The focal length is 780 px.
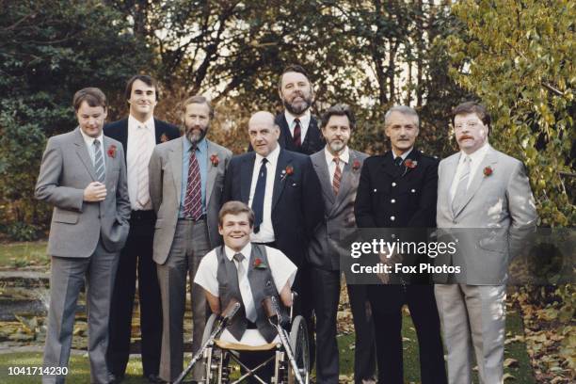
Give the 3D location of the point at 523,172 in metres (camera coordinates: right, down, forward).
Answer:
(1.40, -0.11, 4.61)

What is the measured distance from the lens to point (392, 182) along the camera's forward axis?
4918 mm

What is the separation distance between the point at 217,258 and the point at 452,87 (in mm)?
7559

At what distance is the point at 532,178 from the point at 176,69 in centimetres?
1310

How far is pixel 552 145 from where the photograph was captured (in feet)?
16.0

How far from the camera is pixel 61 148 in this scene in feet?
16.8

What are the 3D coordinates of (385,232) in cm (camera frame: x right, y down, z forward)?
(61, 26, 487)

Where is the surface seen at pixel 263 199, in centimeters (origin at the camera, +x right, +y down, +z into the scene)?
(-17, 5, 521)

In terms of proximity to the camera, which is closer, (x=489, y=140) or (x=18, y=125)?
(x=489, y=140)

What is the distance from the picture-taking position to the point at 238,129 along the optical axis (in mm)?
14438

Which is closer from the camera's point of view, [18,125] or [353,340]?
[353,340]

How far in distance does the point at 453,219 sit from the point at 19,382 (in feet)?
10.5

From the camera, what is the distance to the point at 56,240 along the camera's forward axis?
5.07 m

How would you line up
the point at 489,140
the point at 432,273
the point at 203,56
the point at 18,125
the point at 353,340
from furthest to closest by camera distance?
the point at 203,56, the point at 18,125, the point at 353,340, the point at 489,140, the point at 432,273

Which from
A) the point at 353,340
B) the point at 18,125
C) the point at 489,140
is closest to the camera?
the point at 489,140

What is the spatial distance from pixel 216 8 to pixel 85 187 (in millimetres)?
11512

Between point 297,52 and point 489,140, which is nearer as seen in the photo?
point 489,140

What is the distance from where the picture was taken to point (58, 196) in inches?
198

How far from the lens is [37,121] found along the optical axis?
47.0 feet

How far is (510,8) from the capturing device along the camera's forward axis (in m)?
5.02

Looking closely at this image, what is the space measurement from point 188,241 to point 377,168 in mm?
1393

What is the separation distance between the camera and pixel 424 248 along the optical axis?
479cm

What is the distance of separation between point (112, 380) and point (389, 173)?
8.02 ft
